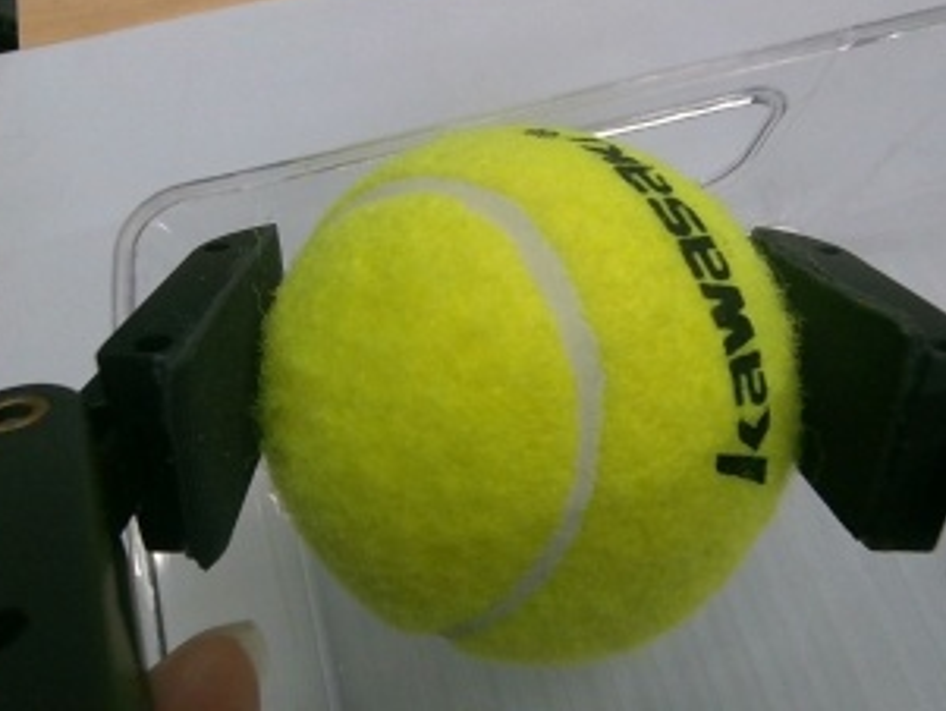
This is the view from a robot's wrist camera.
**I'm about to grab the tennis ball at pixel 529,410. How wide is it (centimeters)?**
About 6.7 cm

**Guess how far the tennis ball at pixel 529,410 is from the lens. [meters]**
About 0.074 m

